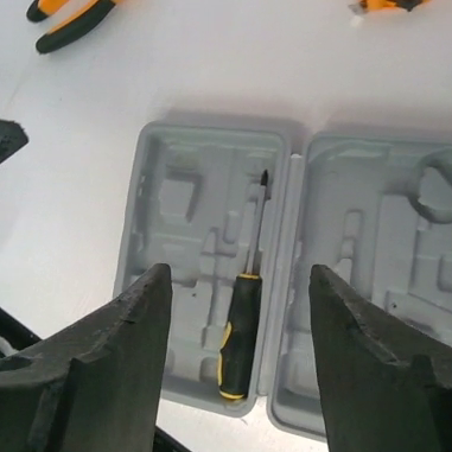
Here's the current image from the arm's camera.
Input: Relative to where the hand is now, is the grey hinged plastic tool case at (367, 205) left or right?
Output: Right
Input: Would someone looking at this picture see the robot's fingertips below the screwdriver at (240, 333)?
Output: No
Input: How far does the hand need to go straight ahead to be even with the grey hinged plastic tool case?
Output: About 12 cm
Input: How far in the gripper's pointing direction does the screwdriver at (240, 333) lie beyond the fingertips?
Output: About 6 cm
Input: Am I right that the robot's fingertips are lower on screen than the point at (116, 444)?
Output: No
